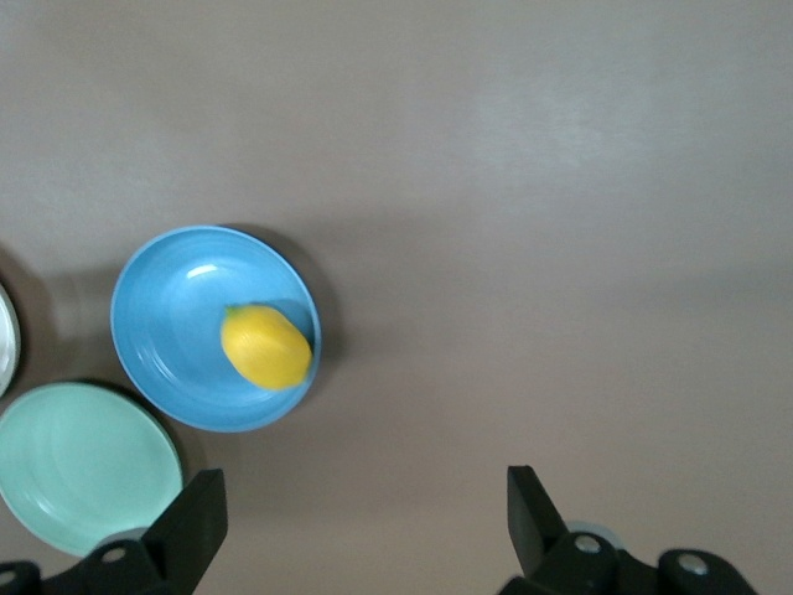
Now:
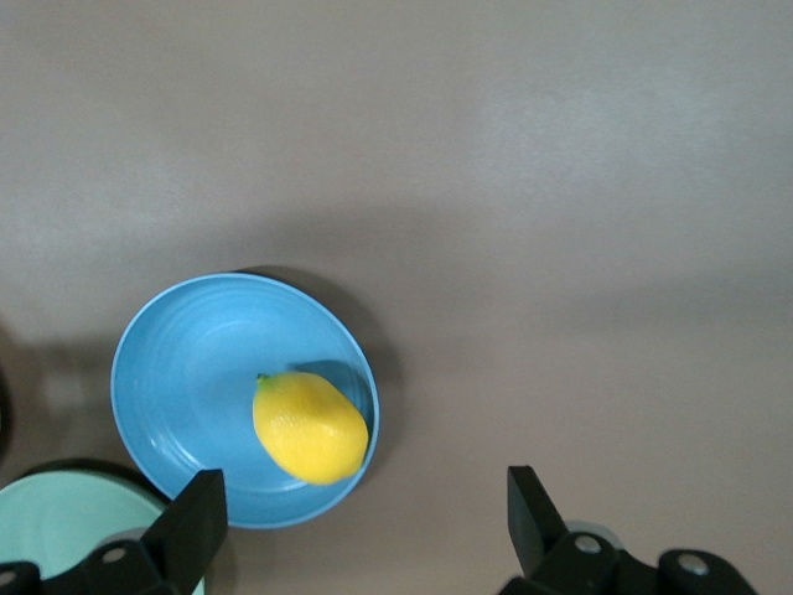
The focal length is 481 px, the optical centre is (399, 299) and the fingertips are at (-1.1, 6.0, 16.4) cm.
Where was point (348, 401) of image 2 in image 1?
[294, 326]
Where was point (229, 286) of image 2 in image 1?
[207, 237]
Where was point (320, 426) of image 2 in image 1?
[272, 344]
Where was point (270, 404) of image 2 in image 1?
[235, 327]
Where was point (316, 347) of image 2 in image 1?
[274, 289]
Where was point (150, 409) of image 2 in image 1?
[141, 336]
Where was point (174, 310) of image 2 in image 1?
[162, 255]
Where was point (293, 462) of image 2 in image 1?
[250, 369]
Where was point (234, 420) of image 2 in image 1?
[207, 345]
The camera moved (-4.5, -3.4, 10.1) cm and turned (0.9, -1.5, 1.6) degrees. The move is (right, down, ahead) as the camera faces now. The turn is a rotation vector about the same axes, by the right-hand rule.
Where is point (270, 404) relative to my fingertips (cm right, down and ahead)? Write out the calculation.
Same point in image 1: (235, 327)
Lens distortion: small
With the camera's turn undone = (235, 327) rotated by (-0.9, 1.5, -1.6) degrees = (250, 339)
Disparity in y = 339 - 404 = -65 px
Pixels from centre = 339 - 299 = 40 px
Depth = (focal length × move down - pixels from centre × move ahead) / disparity = (481 × (-3.4) - 40 × 10.1) / (-65) = (-1635.4 - 404) / (-65) = -2039.4 / (-65) = 31.4 cm
Right of the camera = (x - centre x) × depth / focal length = (270 - 399) × 31.4 / 481 = -8.4 cm
Down from the camera = (y - centre y) × depth / focal length = (404 - 299) × 31.4 / 481 = 6.9 cm
From the fingertips = (right, down, depth) - fingertips = (-8.4, 6.9, 31.4) - (-1.1, 6.0, 16.4) = (-7.3, 0.9, 15.0) cm
Between the fingers? no
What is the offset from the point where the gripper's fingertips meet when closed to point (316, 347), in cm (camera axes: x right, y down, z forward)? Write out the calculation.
Same point in image 1: (274, 289)
Lens distortion: small
With the camera's turn undone = (274, 289) rotated by (-0.9, 1.5, -1.6) degrees = (287, 300)
Disparity in y = 300 - 347 = -47 px
Pixels from centre = 300 - 299 = 1 px
Depth = (focal length × move down - pixels from centre × move ahead) / disparity = (481 × (-3.4) - 1 × 10.1) / (-47) = (-1635.4 - 10.1) / (-47) = -1645.5 / (-47) = 35.0 cm
Right of the camera = (x - centre x) × depth / focal length = (316 - 399) × 35.0 / 481 = -6.0 cm
Down from the camera = (y - centre y) × depth / focal length = (347 - 299) × 35.0 / 481 = 3.5 cm
From the fingertips = (right, down, depth) - fingertips = (-6.0, 3.5, 35.0) - (-1.1, 6.0, 16.4) = (-4.9, -2.5, 18.6) cm
Between the fingers? no
